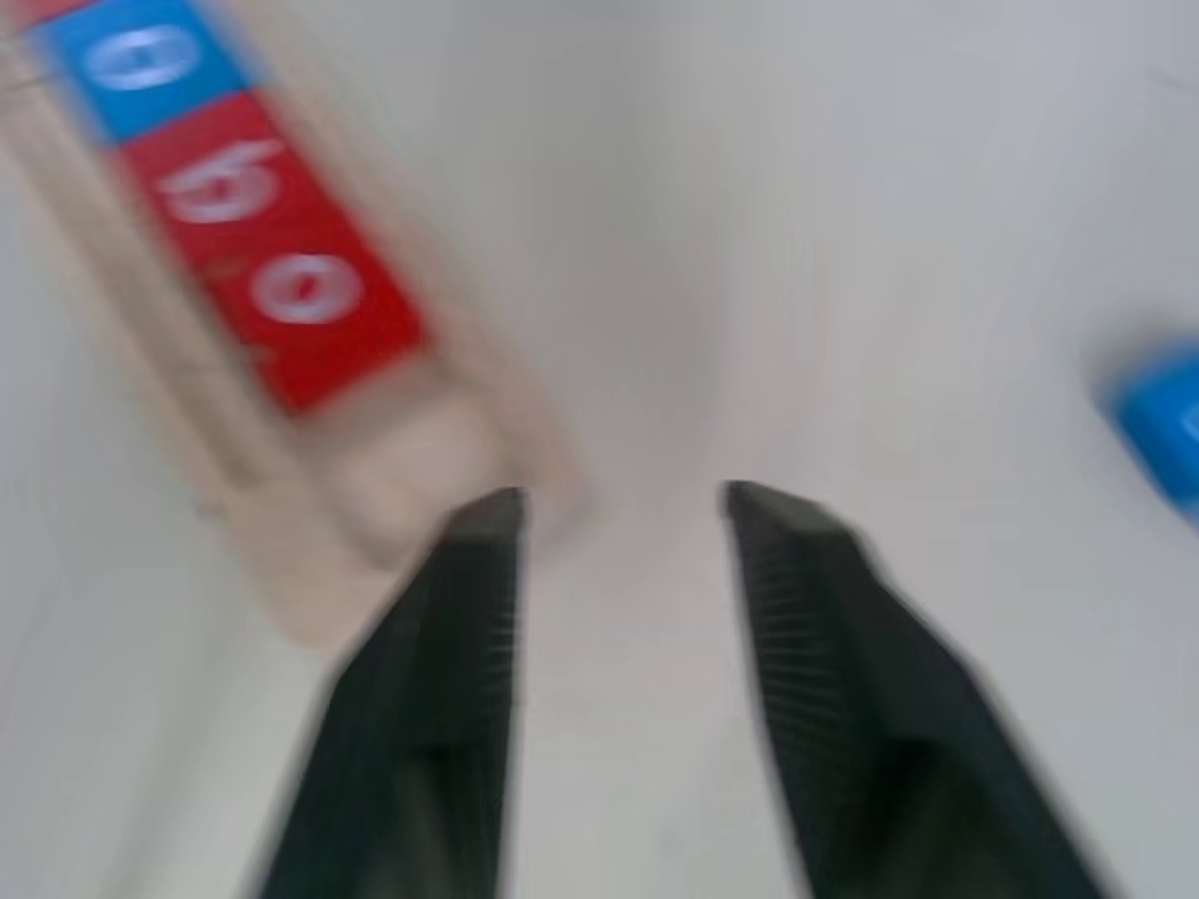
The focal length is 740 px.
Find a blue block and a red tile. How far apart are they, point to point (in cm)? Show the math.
Blue block: pixel (143, 60), depth ~ 14.0 cm
Red tile: pixel (222, 176), depth ~ 13.5 cm
Difference across the image ~ 3.0 cm
Depth difference = 14.0 - 13.5 = 0.5 cm
Straight-line distance = sqrt(difference across the image**2 + depth difference**2) = sqrt(3.0**2 + 0.5**2) = 3.0 cm
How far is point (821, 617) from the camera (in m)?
0.069
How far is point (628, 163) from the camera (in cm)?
16.0
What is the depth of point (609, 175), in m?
0.160
